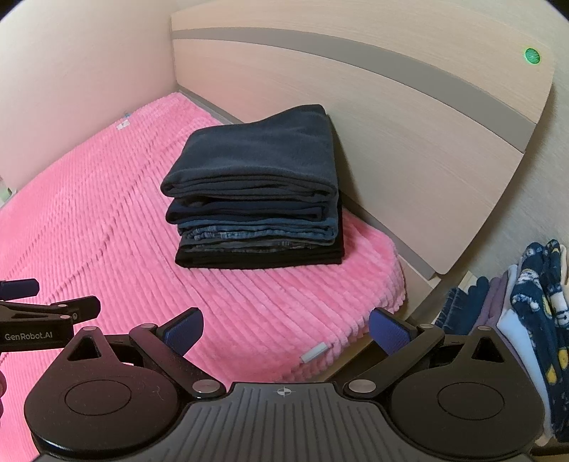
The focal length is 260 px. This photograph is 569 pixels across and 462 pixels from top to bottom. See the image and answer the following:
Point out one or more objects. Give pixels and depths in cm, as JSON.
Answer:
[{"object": "wooden headboard", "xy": [391, 117], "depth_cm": 40.5}]

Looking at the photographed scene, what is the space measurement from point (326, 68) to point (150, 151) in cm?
68.2

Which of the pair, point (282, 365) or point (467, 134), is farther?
point (282, 365)

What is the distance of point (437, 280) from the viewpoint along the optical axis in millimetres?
508

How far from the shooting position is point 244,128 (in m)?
0.514

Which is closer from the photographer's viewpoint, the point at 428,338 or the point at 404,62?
the point at 428,338

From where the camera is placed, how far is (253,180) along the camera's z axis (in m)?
0.437

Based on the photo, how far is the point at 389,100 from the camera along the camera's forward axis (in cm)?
38.7

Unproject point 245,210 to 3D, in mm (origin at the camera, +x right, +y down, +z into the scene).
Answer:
(-70, -61, 477)

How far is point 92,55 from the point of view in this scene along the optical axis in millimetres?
759

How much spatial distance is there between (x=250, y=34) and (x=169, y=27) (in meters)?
0.777

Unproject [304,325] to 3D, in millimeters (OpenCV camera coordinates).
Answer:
(39, 154, 485)

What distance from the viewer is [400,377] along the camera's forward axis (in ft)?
0.199

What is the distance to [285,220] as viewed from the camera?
0.483 metres

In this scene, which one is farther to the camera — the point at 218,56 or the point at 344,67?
the point at 218,56

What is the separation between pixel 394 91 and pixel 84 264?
0.809 m

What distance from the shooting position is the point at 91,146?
984 millimetres

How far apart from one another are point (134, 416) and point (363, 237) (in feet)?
1.896
